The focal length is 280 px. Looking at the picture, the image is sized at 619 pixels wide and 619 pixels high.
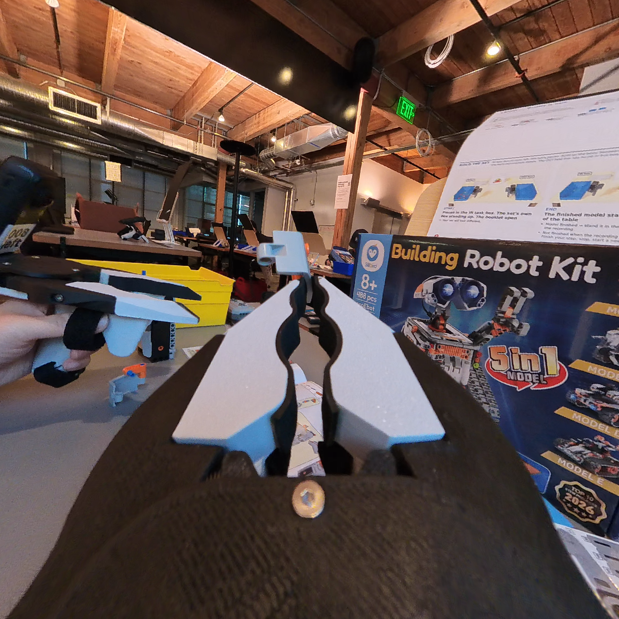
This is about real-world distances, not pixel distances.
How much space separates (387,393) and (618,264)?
0.819 ft

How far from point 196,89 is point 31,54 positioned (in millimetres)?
2599

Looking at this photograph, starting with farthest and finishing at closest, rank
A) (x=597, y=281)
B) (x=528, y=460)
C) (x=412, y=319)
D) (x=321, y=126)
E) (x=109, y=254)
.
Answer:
1. (x=321, y=126)
2. (x=109, y=254)
3. (x=412, y=319)
4. (x=528, y=460)
5. (x=597, y=281)

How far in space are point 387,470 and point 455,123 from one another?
20.117 feet

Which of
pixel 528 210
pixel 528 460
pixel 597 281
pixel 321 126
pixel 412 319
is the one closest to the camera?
pixel 597 281

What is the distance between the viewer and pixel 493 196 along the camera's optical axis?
1.337 feet

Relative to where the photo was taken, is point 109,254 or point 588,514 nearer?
point 588,514

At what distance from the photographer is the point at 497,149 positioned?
0.429 meters

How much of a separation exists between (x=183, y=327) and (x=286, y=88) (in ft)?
10.628

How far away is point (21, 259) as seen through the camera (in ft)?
0.815

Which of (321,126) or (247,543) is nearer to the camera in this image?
(247,543)

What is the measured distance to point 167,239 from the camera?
6.892 ft

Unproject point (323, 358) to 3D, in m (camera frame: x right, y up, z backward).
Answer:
(0.025, -0.088, -0.511)

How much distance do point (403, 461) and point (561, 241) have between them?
0.426 metres

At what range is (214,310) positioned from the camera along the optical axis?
598 mm

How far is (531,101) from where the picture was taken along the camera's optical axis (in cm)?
404.7

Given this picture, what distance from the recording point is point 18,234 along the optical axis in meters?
0.240

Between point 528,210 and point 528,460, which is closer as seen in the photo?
point 528,460

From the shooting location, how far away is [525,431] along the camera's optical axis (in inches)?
10.13

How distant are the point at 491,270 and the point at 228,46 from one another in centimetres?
327.2

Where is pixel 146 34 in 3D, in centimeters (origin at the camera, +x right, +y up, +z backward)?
(-223.0, 377.6, -379.0)

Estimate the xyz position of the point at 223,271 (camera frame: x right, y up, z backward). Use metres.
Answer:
(-1.485, 0.669, -4.848)

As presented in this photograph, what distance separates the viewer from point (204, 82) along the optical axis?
4.461 m
